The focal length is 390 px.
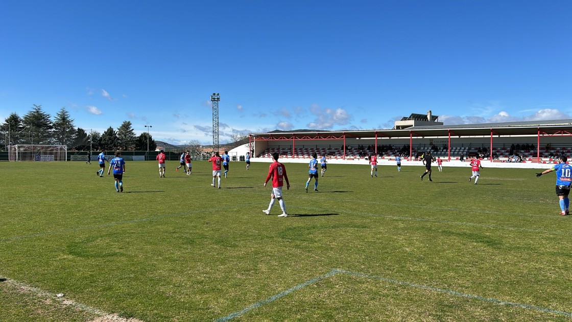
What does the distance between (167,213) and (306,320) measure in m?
8.16

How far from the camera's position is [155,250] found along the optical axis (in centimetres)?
730

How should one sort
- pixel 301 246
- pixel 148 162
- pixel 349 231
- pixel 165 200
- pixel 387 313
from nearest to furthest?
pixel 387 313, pixel 301 246, pixel 349 231, pixel 165 200, pixel 148 162

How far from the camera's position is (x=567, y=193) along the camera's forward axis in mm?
11680

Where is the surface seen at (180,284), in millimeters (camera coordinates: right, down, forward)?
(-1494, 1747, 5492)

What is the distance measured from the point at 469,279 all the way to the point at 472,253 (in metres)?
1.62

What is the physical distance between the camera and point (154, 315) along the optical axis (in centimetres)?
451

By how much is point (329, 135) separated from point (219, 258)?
62081mm

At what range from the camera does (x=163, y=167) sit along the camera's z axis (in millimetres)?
27672

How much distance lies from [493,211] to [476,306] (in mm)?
8787

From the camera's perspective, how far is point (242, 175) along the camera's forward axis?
31.2 m

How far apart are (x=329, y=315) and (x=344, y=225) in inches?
214

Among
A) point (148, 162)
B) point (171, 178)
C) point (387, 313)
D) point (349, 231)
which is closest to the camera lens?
point (387, 313)

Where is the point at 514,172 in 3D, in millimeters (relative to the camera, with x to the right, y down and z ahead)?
(22049, 1109, 37406)

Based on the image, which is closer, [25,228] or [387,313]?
[387,313]

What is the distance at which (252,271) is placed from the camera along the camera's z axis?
6.12 metres

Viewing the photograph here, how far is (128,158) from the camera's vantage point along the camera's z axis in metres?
71.9

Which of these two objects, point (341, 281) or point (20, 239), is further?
point (20, 239)

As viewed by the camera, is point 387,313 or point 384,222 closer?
point 387,313

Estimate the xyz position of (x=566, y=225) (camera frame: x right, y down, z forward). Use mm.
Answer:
(7323, 1672, 10117)

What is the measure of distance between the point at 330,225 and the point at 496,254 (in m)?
3.90

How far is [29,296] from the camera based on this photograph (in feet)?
16.3

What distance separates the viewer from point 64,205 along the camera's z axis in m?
13.2
